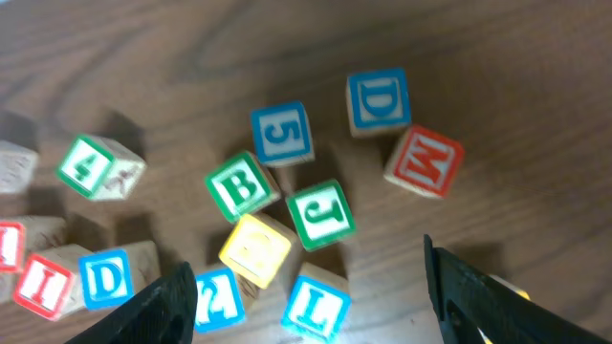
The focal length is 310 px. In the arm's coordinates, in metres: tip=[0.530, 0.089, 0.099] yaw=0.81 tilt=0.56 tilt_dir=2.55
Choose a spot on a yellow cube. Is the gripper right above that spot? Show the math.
Yellow cube: pixel (255, 248)
Where the gripper would land: (316, 252)
Error right in the image ≈ -0.034 m
Error up in the image ≈ 0.001 m
Image right, in the arm's axes = (cos(yaw), sin(yaw)) = (cos(0.81), sin(0.81)) = (0.689, 0.724)
Image up, in the arm's axes = (-sin(yaw), cos(yaw)) = (-0.724, 0.689)
Move = error right * image right + error up * image up = -0.034 * (0.689, 0.724) + 0.001 * (-0.724, 0.689) = (-0.024, -0.024) m
Goal = tip + move = (0.530, 0.089) + (-0.024, -0.024) = (0.506, 0.065) m
Distance to move = sqrt((-0.024)^2 + (-0.024)^2) = 0.034 m
Lined up (within 0.02 m)? 0.034 >= 0.02, so no
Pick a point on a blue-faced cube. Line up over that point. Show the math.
Blue-faced cube: pixel (377, 89)
Where the gripper would land: (316, 252)
Error right in the image ≈ 0.033 m
Error up in the image ≈ 0.088 m
Image right, in the arm's axes = (cos(yaw), sin(yaw)) = (cos(0.81), sin(0.81)) = (0.689, 0.724)
Image up, in the arm's axes = (-sin(yaw), cos(yaw)) = (-0.724, 0.689)
Move = error right * image right + error up * image up = 0.033 * (0.689, 0.724) + 0.088 * (-0.724, 0.689) = (-0.041, 0.085) m
Goal = tip + move = (0.530, 0.089) + (-0.041, 0.085) = (0.489, 0.174) m
Distance to move = sqrt((-0.041)^2 + 0.085^2) = 0.094 m
Lined up to begin with (within 0.02 m)? 0.094 >= 0.02, so no
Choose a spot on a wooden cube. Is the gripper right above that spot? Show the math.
Wooden cube: pixel (100, 168)
Where the gripper would land: (316, 252)
Error right in the image ≈ -0.128 m
Error up in the image ≈ 0.045 m
Image right, in the arm's axes = (cos(yaw), sin(yaw)) = (cos(0.81), sin(0.81)) = (0.689, 0.724)
Image up, in the arm's axes = (-sin(yaw), cos(yaw)) = (-0.724, 0.689)
Move = error right * image right + error up * image up = -0.128 * (0.689, 0.724) + 0.045 * (-0.724, 0.689) = (-0.121, -0.062) m
Goal = tip + move = (0.530, 0.089) + (-0.121, -0.062) = (0.409, 0.027) m
Distance to move = sqrt((-0.121)^2 + (-0.062)^2) = 0.136 m
Lined up (within 0.02 m)? 0.136 >= 0.02, so no
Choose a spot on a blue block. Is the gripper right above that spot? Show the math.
Blue block: pixel (105, 268)
Where the gripper would land: (316, 252)
Error right in the image ≈ -0.122 m
Error up in the image ≈ -0.013 m
Image right, in the arm's axes = (cos(yaw), sin(yaw)) = (cos(0.81), sin(0.81)) = (0.689, 0.724)
Image up, in the arm's axes = (-sin(yaw), cos(yaw)) = (-0.724, 0.689)
Move = error right * image right + error up * image up = -0.122 * (0.689, 0.724) + (-0.013) * (-0.724, 0.689) = (-0.075, -0.097) m
Goal = tip + move = (0.530, 0.089) + (-0.075, -0.097) = (0.455, -0.008) m
Distance to move = sqrt((-0.075)^2 + (-0.097)^2) = 0.123 m
Lined up (within 0.02 m)? 0.123 >= 0.02, so no
